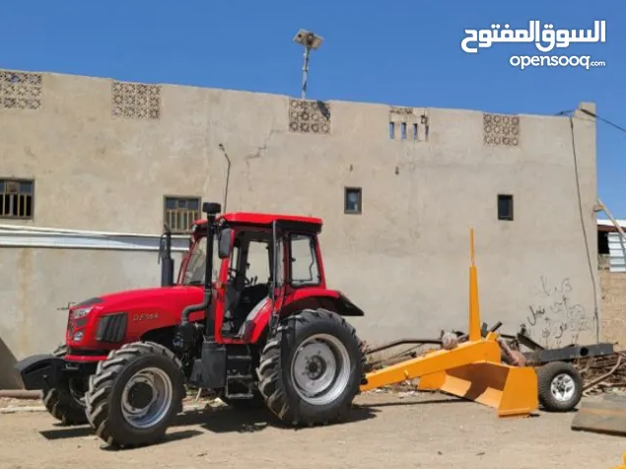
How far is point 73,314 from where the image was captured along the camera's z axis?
776cm

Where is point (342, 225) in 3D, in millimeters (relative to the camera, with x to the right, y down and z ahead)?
(576, -183, 13702)

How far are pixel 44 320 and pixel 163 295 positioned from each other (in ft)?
16.5

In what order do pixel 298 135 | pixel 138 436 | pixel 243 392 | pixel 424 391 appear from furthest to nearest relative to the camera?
1. pixel 298 135
2. pixel 424 391
3. pixel 243 392
4. pixel 138 436

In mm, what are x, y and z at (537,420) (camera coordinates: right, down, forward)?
(2822, 2333, 8829)

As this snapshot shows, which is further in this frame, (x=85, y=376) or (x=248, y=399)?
(x=248, y=399)

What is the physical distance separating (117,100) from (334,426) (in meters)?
7.37

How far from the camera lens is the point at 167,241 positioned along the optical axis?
8869mm

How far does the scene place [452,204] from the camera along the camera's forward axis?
47.1 ft

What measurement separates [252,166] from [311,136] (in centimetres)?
133

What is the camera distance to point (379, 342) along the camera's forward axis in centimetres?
1368

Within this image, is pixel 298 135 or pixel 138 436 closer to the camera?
pixel 138 436

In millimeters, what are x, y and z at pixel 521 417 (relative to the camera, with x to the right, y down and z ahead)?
(2649, 2329, 8955)

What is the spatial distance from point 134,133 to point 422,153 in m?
5.68

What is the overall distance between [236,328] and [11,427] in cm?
304

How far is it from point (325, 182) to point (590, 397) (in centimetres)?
604

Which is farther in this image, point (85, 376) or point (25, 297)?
point (25, 297)

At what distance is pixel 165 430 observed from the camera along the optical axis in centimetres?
728

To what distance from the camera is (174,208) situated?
12845 millimetres

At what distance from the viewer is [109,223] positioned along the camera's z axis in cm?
1244

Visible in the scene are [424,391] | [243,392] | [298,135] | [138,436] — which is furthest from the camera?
[298,135]

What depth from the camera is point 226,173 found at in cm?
1309

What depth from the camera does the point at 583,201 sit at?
15.1 m
